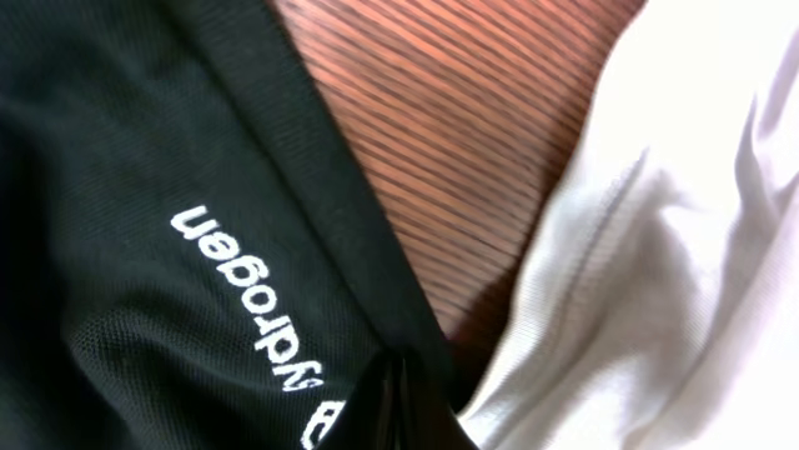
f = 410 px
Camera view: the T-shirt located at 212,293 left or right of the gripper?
left

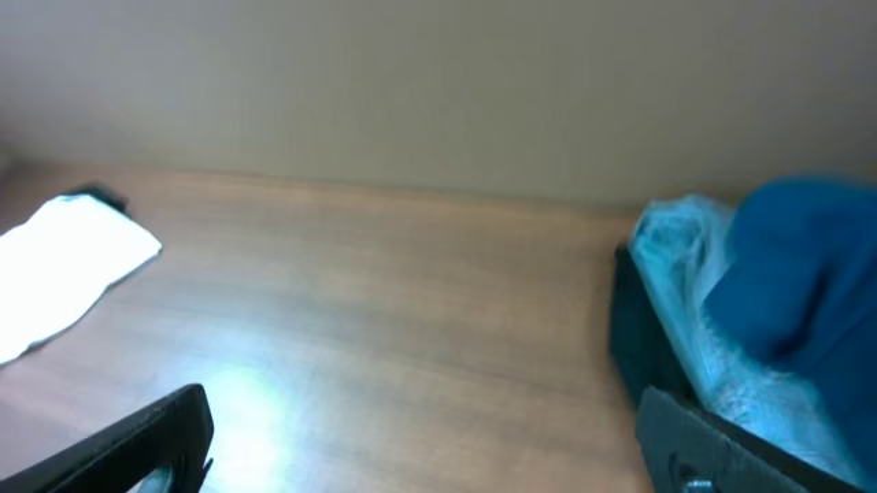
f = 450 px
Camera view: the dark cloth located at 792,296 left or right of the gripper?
right

